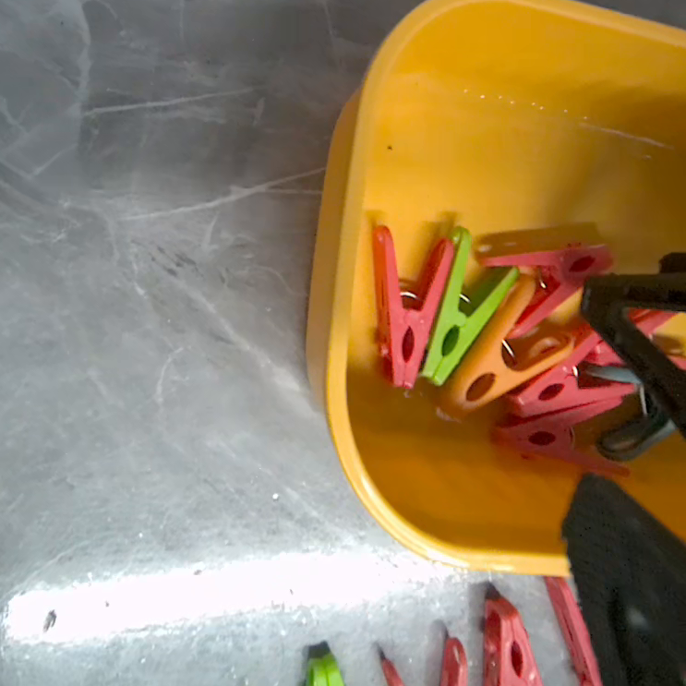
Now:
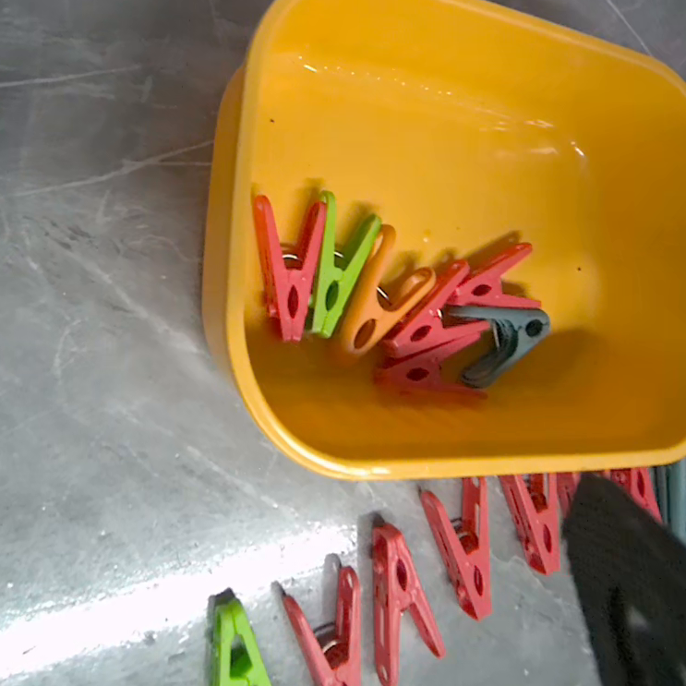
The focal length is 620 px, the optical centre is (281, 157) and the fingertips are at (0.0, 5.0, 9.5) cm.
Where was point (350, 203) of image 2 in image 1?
[482, 241]
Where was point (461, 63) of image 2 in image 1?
[614, 87]
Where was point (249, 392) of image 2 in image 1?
[343, 443]
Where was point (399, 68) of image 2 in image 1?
[539, 92]
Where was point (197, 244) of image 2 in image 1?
[304, 277]
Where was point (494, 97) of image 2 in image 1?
[654, 124]
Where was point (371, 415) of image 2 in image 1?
[487, 479]
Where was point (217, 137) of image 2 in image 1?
[329, 164]
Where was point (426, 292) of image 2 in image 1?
[559, 357]
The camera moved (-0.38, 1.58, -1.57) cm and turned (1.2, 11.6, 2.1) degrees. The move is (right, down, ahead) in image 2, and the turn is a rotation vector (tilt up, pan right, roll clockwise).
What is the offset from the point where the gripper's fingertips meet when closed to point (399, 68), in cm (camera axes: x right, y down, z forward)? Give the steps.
Match in image 1: (539, 92)
Lens distortion: small, but non-square pixels can throw off triangulation
Depth ≈ 28.7 cm
Right of the camera ≈ 5.5 cm
Down from the camera ≈ -3.8 cm
From the fingertips = (right, down, depth) - fingertips = (5.5, -3.8, 28.7) - (0.0, 5.0, 9.5) = (5.5, -8.8, 19.2) cm
Would closing now pinch that exact spot? no
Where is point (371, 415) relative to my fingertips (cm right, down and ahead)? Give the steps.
Match in image 1: (487, 479)
Lens distortion: small
Corrected for the turn = (487, 479) rotated by (-1.2, -11.6, -2.1) degrees = (367, 475)
Disparity in y = 475 - 415 = 60 px
Pixels from centre = 475 - 157 = 318 px
Depth = (focal length · move down - pixels from centre · move ahead) / disparity = (620 · 1.58 - 318 · (-1.57)) / 60 = (979.6 - (-499.26)) / 60 = 1478.86 / 60 = 24.6 cm
Right of the camera ≈ 3.6 cm
Down from the camera ≈ 9.6 cm
From the fingertips = (right, down, depth) - fingertips = (3.6, 9.6, 24.6) - (0.0, 5.0, 9.5) = (3.6, 4.6, 15.1) cm
Would closing now pinch that exact spot? no
